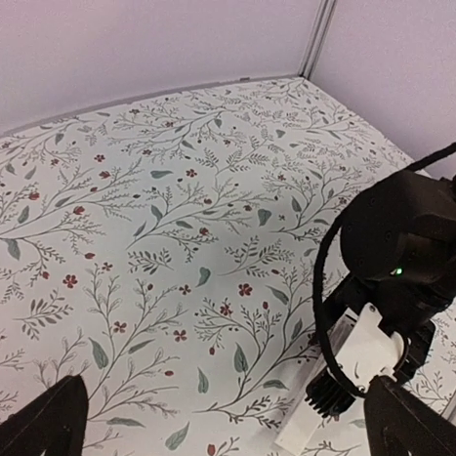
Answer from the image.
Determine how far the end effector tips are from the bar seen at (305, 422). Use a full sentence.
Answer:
The distance from the fingertips to the bar seen at (305, 422) is 223 mm.
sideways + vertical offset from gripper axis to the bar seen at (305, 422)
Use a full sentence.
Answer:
The alignment correction needed for the bar seen at (305, 422) in the gripper frame is 72 mm right and 184 mm down.
